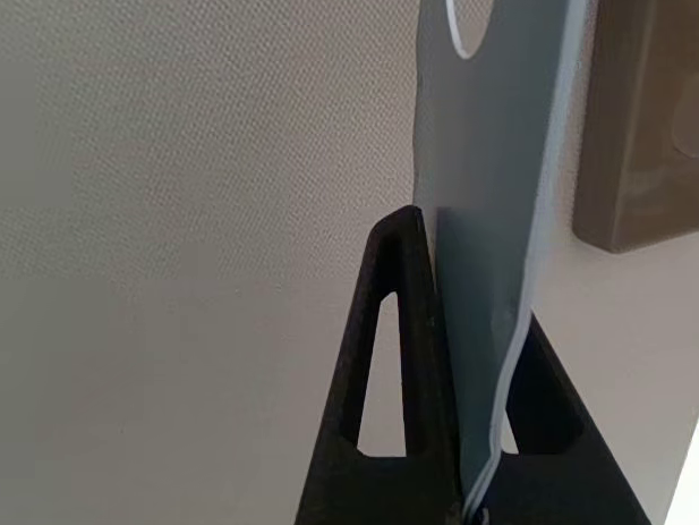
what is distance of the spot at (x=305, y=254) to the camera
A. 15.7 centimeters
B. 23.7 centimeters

B

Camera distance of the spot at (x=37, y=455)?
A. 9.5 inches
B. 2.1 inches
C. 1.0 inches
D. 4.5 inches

A

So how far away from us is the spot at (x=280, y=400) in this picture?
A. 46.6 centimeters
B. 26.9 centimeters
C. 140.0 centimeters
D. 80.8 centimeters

B

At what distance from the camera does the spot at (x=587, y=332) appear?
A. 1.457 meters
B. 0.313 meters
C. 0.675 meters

B

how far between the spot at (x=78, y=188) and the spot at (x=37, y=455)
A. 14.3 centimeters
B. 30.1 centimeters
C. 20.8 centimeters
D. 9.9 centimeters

D

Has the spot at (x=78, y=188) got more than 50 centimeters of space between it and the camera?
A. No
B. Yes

A

